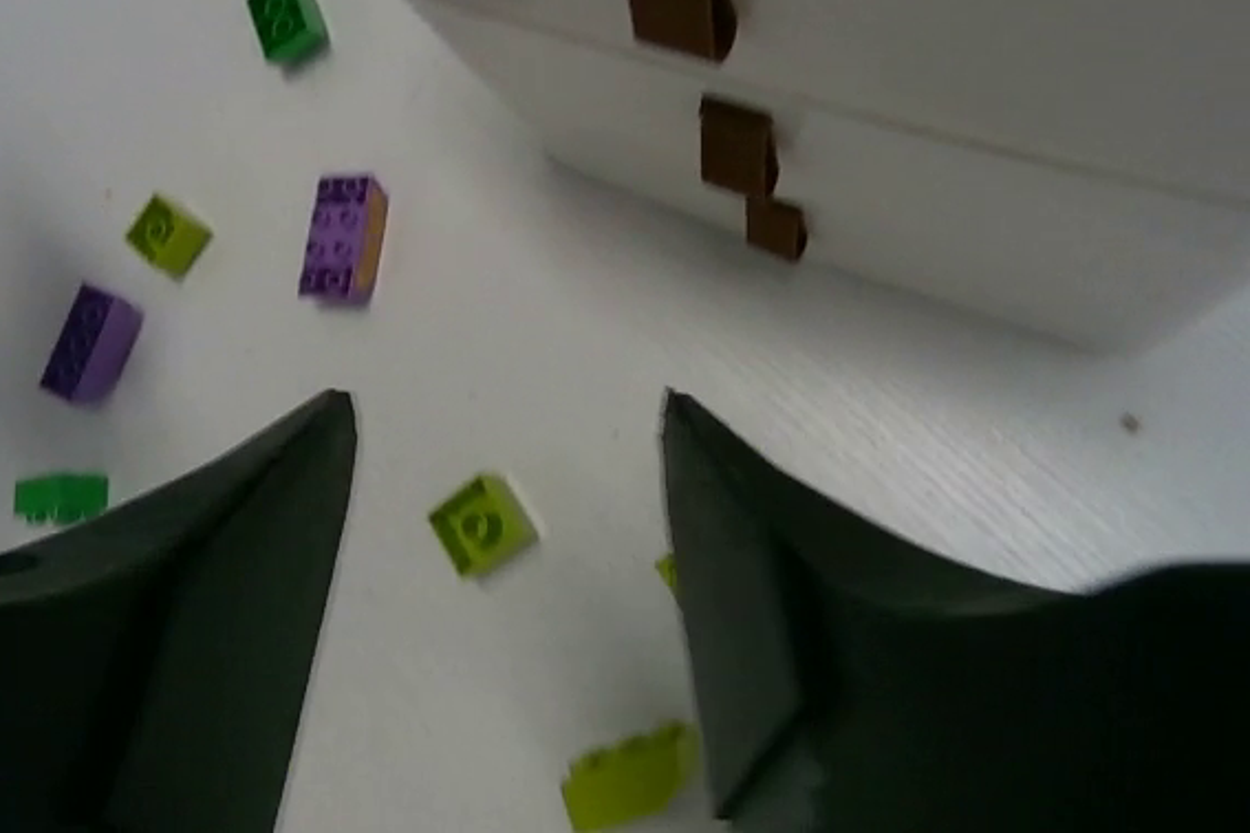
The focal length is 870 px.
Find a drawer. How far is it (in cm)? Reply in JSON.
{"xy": [1096, 261], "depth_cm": 22.6}
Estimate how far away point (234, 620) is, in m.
0.09
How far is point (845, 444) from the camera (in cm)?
32.9
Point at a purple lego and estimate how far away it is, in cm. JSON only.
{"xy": [100, 327], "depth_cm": 46.6}
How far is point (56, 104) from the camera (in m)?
0.56
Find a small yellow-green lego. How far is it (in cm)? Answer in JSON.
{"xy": [170, 236], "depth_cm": 46.7}
